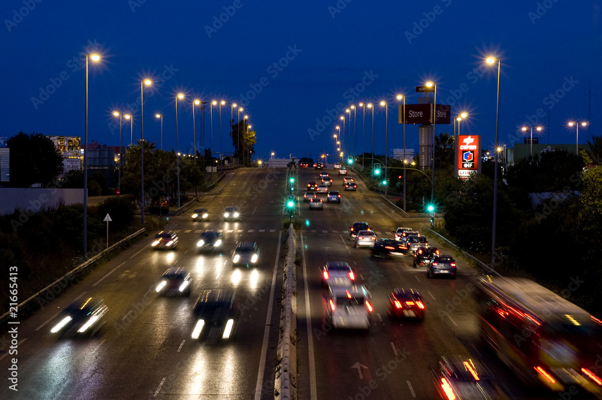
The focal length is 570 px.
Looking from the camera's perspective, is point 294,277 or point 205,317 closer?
point 205,317

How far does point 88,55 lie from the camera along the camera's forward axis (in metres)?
31.9

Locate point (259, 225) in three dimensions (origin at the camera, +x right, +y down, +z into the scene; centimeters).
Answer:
(-418, 259, 5691)

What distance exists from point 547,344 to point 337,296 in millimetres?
9158

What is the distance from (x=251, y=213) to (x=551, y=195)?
32.7 m

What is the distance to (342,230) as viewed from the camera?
180ft

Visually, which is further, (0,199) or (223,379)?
(0,199)

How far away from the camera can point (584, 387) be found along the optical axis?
12.9 meters

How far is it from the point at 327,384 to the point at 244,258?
2027 centimetres

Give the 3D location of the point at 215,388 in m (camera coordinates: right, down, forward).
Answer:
(-2.36, 5.20, 15.66)

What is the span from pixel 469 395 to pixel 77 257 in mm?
31946

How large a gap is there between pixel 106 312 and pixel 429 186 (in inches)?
2138

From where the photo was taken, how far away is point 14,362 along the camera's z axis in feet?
58.6

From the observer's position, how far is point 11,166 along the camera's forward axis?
7569cm

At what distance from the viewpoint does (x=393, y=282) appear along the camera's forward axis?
3180cm

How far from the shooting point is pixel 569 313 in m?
14.3

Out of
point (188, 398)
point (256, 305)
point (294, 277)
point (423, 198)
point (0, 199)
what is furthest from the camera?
point (423, 198)

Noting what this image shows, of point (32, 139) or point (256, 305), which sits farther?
point (32, 139)

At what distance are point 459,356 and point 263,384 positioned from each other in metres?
6.60

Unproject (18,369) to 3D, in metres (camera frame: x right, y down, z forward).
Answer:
(-8.55, 5.13, 17.27)

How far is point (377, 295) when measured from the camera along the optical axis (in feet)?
92.2

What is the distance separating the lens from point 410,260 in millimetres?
39875

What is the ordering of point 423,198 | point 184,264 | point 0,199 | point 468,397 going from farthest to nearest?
point 423,198 → point 0,199 → point 184,264 → point 468,397
